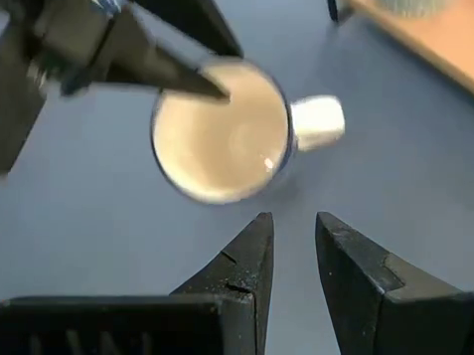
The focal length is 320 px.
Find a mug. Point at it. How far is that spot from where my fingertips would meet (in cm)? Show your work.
Where the fingertips would meet: pixel (301, 231), depth ≈ 10.9 cm
Mug: pixel (227, 142), depth ≈ 20.2 cm
Ahead = object depth - fingertip depth = 20.2 - 10.9 = 9.3 cm
Right of the fingertips ≈ -3.8 cm
Down from the fingertips ≈ -4.0 cm
Total distance = √(ahead² + right² + down²) = √(9.3² + (-3.8)² + (-4.0)²) = 10.8 cm
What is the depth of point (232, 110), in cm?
19.7
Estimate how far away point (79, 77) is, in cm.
13.4
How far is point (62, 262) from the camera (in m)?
0.339
